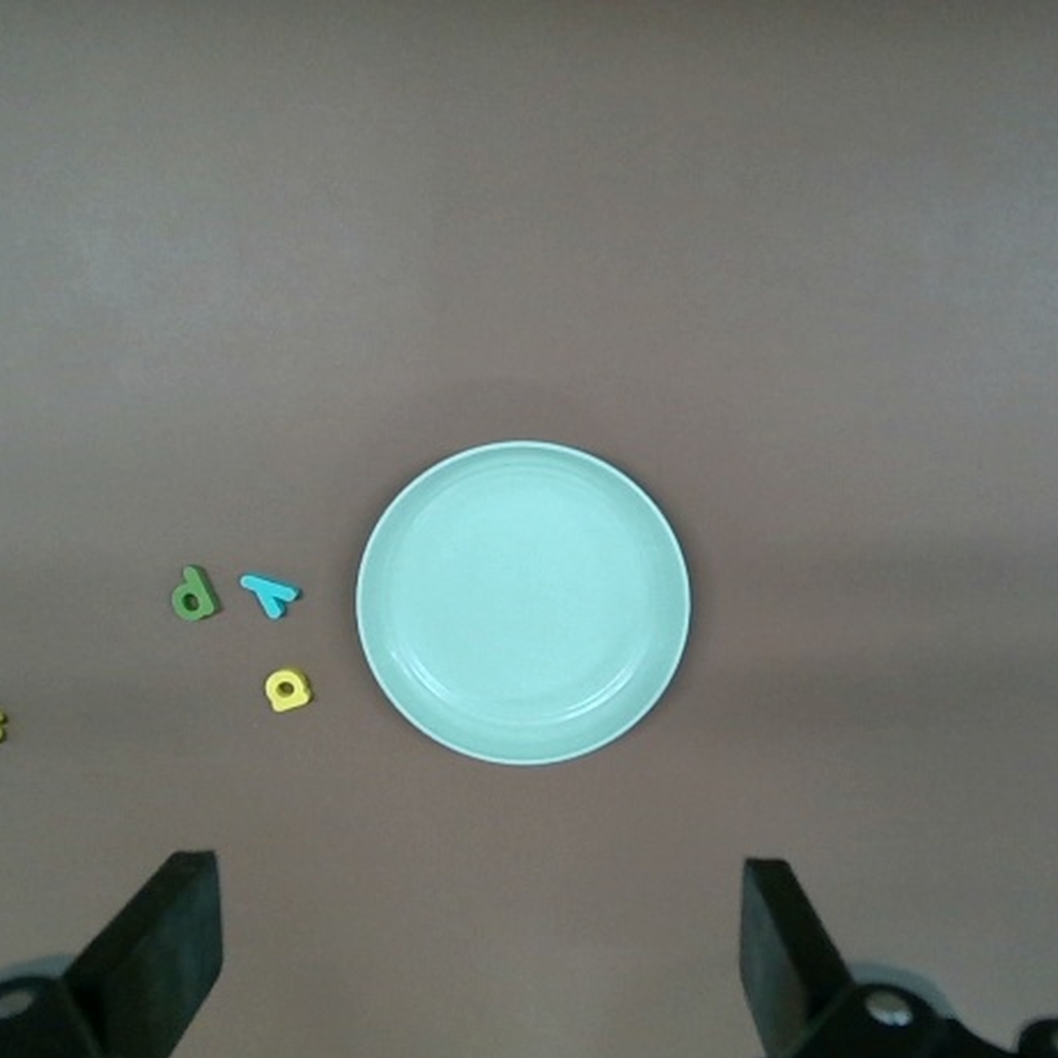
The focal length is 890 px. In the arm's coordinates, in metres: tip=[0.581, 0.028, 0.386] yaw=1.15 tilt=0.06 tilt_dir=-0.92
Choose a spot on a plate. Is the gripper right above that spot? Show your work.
Plate: pixel (524, 584)
Where the gripper would land: (541, 546)
Error right in the image ≈ -0.011 m
Error up in the image ≈ -0.024 m
Image right, in the arm's axes = (cos(yaw), sin(yaw)) = (cos(1.15), sin(1.15)) = (0.408, 0.913)
Image up, in the arm's axes = (-sin(yaw), cos(yaw)) = (-0.913, 0.408)
Move = error right × image right + error up × image up = -0.011 × (0.408, 0.913) + (-0.024) × (-0.913, 0.408) = (0.017, -0.020) m
New position = tip + move = (0.581, 0.028) + (0.017, -0.020) = (0.598, 0.008) m
Length of the move = √(0.017² + (-0.020)²) = 0.026 m
Lined up (within 0.02 m)? 0.026 ≥ 0.02, so no
